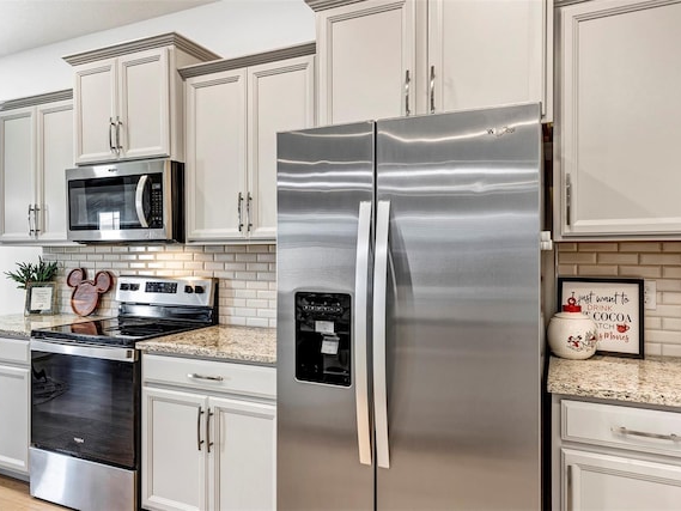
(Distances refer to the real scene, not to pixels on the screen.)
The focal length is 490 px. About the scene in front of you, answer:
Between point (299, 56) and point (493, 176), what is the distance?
1.30 meters

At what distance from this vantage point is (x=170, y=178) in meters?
2.60

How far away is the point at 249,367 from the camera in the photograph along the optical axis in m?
2.10

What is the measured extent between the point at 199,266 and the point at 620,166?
2.31 meters

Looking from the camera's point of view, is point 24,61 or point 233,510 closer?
point 233,510

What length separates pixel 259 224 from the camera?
8.16 ft

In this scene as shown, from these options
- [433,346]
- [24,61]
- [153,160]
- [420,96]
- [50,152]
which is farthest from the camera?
[24,61]

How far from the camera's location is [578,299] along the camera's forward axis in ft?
7.01

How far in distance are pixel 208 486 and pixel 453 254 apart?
1544 mm

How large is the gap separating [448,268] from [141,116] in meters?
1.98

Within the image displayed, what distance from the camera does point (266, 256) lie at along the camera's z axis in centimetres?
283

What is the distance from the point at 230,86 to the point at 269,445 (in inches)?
69.6

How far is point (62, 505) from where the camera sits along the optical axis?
255 cm

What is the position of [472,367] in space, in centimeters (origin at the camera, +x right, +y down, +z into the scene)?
(42, 36, 157)

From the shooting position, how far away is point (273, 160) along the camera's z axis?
8.04ft

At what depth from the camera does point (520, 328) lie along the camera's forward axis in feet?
4.95

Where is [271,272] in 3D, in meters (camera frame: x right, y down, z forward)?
(-0.40, 0.10, 2.82)

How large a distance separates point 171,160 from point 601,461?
92.5 inches

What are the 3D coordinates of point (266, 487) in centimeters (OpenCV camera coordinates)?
(-32, 99, 209)

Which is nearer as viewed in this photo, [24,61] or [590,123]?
[590,123]

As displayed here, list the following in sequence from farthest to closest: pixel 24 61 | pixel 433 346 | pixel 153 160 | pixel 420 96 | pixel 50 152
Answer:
pixel 24 61
pixel 50 152
pixel 153 160
pixel 420 96
pixel 433 346

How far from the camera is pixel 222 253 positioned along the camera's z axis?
116 inches

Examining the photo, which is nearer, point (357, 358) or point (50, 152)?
point (357, 358)
